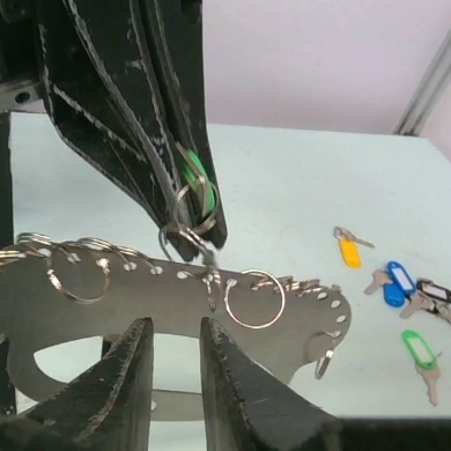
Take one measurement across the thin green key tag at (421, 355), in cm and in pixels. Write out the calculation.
True size ≈ 4.4 cm
Edge pixels: (405, 331), (431, 368)
Apparent size = √((431 − 405)² + (368 − 331)²) = 45 px
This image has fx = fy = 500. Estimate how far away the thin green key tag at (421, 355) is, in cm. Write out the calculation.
Depth = focal length × true size / apparent size = 500 × 4.4 / 45 = 48.9 cm
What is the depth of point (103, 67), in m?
0.15
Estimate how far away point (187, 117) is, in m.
0.16
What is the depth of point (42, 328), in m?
0.18
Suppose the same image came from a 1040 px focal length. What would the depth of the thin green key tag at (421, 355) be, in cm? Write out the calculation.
Depth = focal length × true size / apparent size = 1040 × 4.4 / 45 = 101.7 cm
